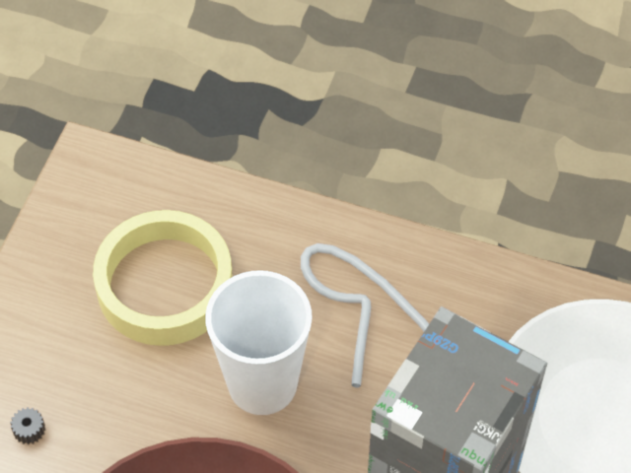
What's the z-distance of point (x=595, y=324) from the camera?
Answer: Around 108.6 cm.
I want to know how far point (x=613, y=398) is from the camera.
Answer: Roughly 107.0 cm from the viewpoint.
i need the depth for the cup at pixel (x=259, y=331)
Answer: I'd estimate 106.6 cm.
The gear at pixel (x=30, y=421) — depth?
Answer: It's roughly 105.8 cm from the lens.
Estimate how far from the lens point (x=83, y=370) is.
Answer: Around 108.5 cm.
